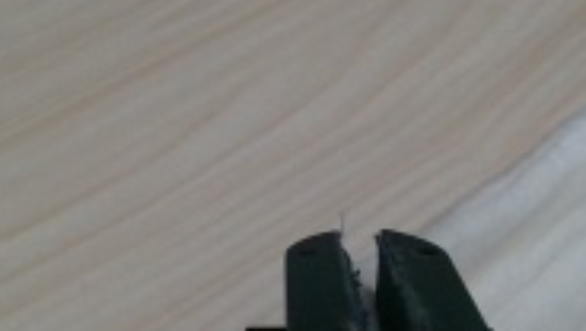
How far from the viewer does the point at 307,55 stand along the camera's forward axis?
0.810 ft

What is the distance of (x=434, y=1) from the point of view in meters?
0.266

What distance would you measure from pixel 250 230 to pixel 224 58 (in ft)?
0.253

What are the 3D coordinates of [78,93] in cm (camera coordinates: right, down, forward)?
(-7.3, -2.4, 23.9)

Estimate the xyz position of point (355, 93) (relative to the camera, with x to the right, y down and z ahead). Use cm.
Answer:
(2.1, -2.3, 23.2)

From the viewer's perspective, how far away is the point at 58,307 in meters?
0.180

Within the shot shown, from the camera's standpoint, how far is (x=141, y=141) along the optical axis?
0.727ft

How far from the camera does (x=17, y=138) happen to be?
22.5 centimetres

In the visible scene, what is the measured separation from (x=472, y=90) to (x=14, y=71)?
158mm

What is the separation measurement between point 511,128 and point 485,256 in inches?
2.36

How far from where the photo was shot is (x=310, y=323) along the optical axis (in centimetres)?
8.2

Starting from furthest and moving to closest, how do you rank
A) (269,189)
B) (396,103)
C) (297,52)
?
(297,52) → (396,103) → (269,189)

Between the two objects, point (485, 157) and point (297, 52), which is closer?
point (485, 157)

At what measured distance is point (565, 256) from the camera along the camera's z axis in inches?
6.66

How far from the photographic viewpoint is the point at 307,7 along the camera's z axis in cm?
26.6

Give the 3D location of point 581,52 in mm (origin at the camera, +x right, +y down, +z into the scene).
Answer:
(99, -38, 241)

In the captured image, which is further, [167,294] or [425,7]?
[425,7]

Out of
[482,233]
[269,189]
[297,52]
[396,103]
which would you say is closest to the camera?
[482,233]

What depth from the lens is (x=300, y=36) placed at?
25.4 cm

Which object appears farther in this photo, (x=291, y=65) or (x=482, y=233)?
(x=291, y=65)

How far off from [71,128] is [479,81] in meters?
0.134

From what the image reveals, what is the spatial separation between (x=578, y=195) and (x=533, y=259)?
0.95 inches

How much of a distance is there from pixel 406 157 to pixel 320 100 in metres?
0.037
